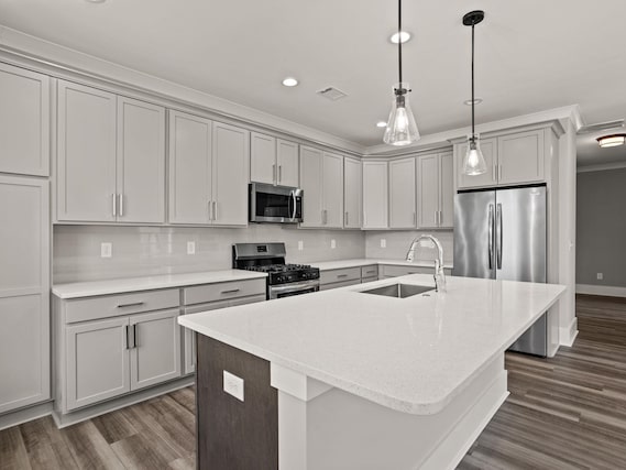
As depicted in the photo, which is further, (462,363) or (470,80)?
(470,80)

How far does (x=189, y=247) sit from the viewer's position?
11.4 feet

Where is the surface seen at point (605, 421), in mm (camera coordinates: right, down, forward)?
(1920, 1222, 2478)

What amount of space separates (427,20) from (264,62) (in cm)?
117

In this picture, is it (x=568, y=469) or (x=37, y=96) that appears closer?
(x=568, y=469)

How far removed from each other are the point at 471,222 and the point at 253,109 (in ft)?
8.65

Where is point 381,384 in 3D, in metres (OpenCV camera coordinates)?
(0.16, 0.36, 0.88)

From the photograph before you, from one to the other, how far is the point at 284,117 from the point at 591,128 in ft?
12.4

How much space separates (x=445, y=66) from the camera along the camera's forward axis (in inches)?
112

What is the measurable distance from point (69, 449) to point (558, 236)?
4621 millimetres

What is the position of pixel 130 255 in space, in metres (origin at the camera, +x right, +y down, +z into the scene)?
(-1.58, 0.18, 3.07)

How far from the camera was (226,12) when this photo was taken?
2.13 metres

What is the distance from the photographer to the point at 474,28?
235 cm

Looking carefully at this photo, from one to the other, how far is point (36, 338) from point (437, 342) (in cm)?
250

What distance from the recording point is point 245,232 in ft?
13.1

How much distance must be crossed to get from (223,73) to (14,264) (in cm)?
201

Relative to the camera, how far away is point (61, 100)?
8.08 ft

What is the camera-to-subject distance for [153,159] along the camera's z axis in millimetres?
2962

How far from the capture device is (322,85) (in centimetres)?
316

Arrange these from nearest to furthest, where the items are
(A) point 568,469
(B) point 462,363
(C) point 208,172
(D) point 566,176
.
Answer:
(B) point 462,363
(A) point 568,469
(C) point 208,172
(D) point 566,176

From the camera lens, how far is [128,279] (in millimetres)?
2992

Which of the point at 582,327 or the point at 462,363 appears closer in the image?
the point at 462,363

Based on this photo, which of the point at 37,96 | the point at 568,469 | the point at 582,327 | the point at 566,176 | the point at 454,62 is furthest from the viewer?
the point at 582,327
